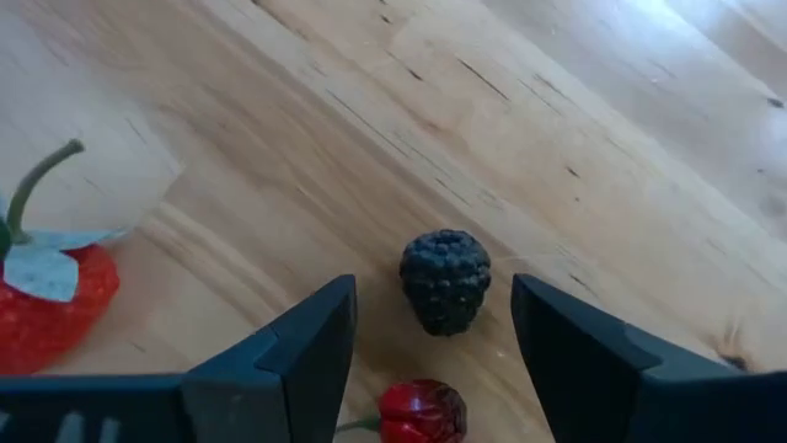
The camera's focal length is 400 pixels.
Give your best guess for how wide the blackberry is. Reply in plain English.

I'd estimate 0.9 in.

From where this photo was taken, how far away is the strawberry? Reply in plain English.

3.0 in or so.

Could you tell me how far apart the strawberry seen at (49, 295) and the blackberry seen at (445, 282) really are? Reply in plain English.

Roughly 3.2 in.

